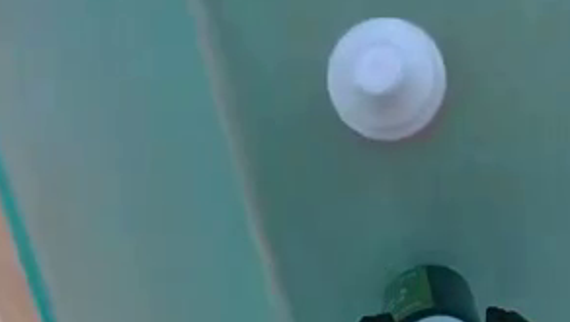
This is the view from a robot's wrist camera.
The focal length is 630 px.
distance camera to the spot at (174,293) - 14.8 cm
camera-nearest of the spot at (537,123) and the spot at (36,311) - the spot at (537,123)
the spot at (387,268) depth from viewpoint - 14.0 cm
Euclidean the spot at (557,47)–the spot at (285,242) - 7.3 cm
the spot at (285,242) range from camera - 14.4 cm
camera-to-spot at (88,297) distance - 14.8 cm
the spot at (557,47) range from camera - 12.8 cm
